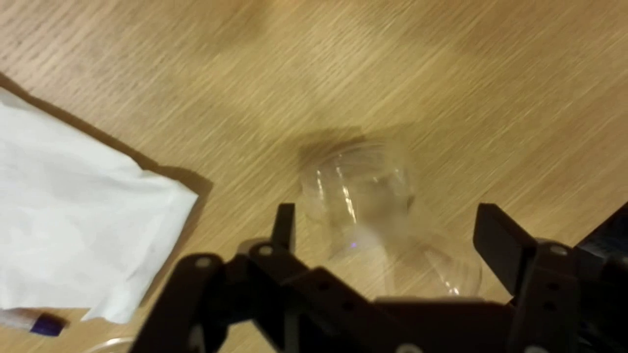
[request] In the actual world, pixel (185, 234) is how far from pixel (215, 143) (cm)?
[reply] 6.1 cm
[request] Work out how far the white cloth at pixel (83, 211) is from the pen at pixel (47, 323). Measure in cm.
[reply] 8.0 cm
[request] What's the distance to the white cloth at pixel (83, 211) from the camera position (cm)?
[reply] 19.2 cm
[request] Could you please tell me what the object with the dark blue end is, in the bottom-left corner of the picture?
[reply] A pen or marker
[request] Determine the distance from pixel (399, 151) to pixel (313, 241). Measure in cm.
[reply] 8.2 cm
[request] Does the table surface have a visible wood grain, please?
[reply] Yes, the table surface has a visible wood grain.
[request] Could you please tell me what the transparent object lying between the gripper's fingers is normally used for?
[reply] It is normally used for holding drinks.
